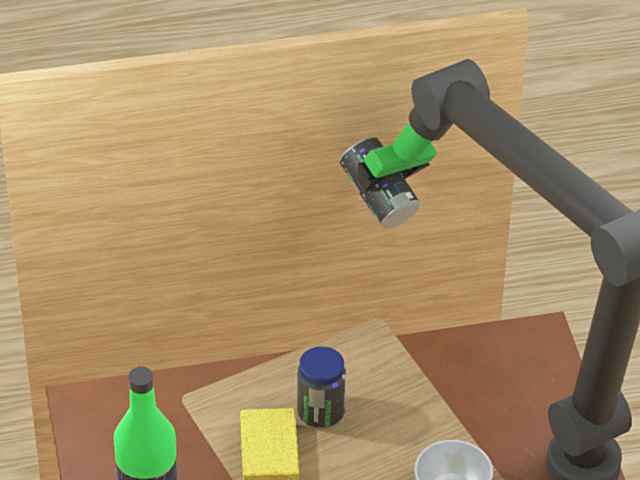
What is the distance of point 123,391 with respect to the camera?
3.374 m

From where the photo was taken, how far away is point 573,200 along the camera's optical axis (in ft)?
9.896

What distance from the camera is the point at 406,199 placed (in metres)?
3.495

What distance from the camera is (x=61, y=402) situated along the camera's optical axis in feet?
11.020

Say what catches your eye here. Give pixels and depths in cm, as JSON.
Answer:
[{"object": "bottle", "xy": [144, 435], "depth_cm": 303.9}]

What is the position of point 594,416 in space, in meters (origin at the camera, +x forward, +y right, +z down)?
(3.162, 0.351, 0.226)

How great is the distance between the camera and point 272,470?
3238mm

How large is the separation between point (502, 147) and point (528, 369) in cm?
37.7

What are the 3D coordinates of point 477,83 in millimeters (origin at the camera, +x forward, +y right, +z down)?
(3360, 214, -213)

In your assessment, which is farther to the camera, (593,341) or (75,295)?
(75,295)

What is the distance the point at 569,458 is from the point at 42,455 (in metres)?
1.052

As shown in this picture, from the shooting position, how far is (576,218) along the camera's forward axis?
300.7 cm

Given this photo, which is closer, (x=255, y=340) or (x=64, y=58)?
(x=255, y=340)

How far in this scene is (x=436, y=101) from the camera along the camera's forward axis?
333.8cm

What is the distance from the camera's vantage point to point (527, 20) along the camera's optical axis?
349.7cm

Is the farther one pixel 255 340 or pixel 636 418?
pixel 636 418

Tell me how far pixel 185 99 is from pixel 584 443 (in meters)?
0.760

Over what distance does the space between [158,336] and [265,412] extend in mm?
543
